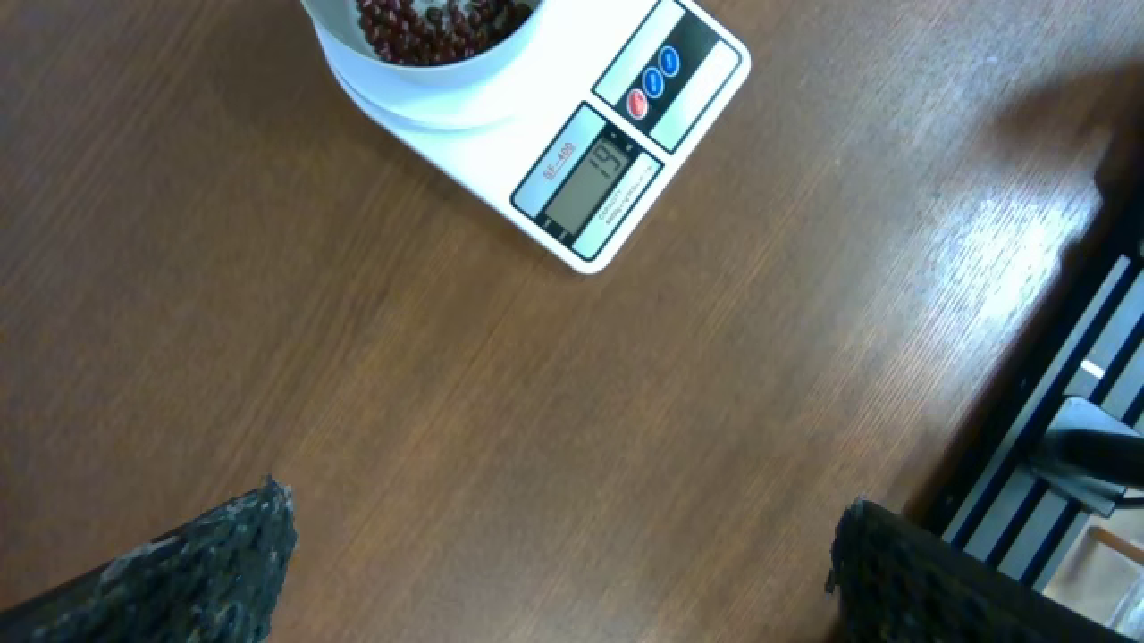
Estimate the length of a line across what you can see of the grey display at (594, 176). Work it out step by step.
Actual span: about 5.2 cm
Opposite edges: (560, 224), (617, 146)
Apparent span = sqrt((617 - 560)^2 + (224 - 146)^2) = 97 px
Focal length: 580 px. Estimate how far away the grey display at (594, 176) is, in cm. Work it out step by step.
Distance from the camera = focal length * actual span / apparent span = 580 * 5.2 / 97 = 31.1 cm
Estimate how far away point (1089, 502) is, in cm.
29.9
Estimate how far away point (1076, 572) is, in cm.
31.5
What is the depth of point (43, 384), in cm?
32.7
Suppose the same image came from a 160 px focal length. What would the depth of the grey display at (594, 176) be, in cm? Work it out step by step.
Distance from the camera = focal length * actual span / apparent span = 160 * 5.2 / 97 = 8.6 cm
